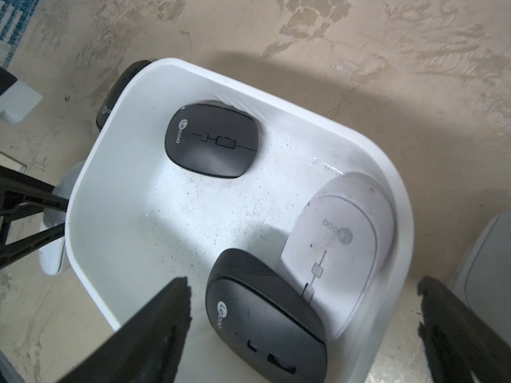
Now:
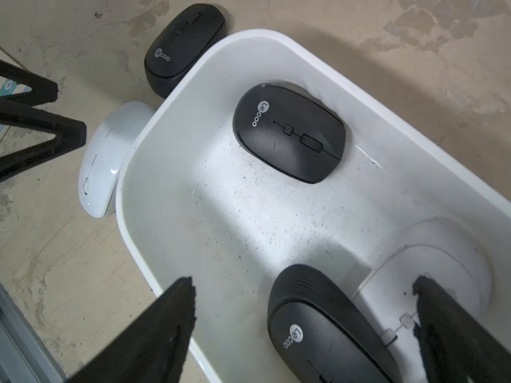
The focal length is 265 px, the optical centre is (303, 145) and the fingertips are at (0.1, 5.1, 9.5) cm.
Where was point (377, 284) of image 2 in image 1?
[292, 245]
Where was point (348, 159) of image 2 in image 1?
[266, 149]
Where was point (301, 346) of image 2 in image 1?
[228, 320]
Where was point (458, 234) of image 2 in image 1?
[358, 181]
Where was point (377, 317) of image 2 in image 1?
[296, 277]
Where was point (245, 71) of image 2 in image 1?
[164, 100]
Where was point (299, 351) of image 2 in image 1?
[227, 326]
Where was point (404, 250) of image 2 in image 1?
[308, 207]
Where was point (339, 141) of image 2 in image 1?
[251, 134]
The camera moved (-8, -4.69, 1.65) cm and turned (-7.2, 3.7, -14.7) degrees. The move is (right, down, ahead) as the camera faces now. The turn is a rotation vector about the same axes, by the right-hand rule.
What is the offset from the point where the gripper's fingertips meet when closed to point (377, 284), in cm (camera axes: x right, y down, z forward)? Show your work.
In image 1: (292, 245)
Lens distortion: small
Corrected for the turn = (292, 245) rotated by (7.2, -3.7, 14.7) degrees = (256, 201)
Shift in x = 256 - 377 = -121 px
Pixels from centre = 256 - 303 = -47 px
Depth = (focal length * move right - pixels from centre * move ahead) / shift = (265 * (-8) - (-47) * 1.65) / (-121) = (-2120 - (-77.55)) / (-121) = -2042.45 / (-121) = 16.9 cm
Right of the camera: about 4.7 cm
Down from the camera: about 8.3 cm
Offset = (right, down, depth) - fingertips = (4.7, 8.3, 16.9) - (0.1, 5.1, 9.5) = (4.6, 3.2, 7.4) cm
Is that point where the fingertips would close? no
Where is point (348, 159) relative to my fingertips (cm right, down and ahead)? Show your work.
In image 1: (266, 149)
Lens distortion: small
Corrected for the turn = (266, 149) rotated by (7.2, -3.7, 14.7) degrees = (253, 104)
Shift in x = 253 - 348 = -95 px
Pixels from centre = 253 - 303 = -50 px
Depth = (focal length * move right - pixels from centre * move ahead) / shift = (265 * (-8) - (-50) * 1.65) / (-95) = (-2120 - (-82.5)) / (-95) = -2037.5 / (-95) = 21.4 cm
Right of the camera = (x - centre x) * depth / focal length = (348 - 303) * 21.4 / 265 = 3.6 cm
Down from the camera = (y - centre y) * depth / focal length = (159 - 145) * 21.4 / 265 = 1.1 cm
Offset = (right, down, depth) - fingertips = (3.6, 1.1, 21.4) - (0.1, 5.1, 9.5) = (3.5, -4.0, 11.9) cm
Is that point where the fingertips would close? no
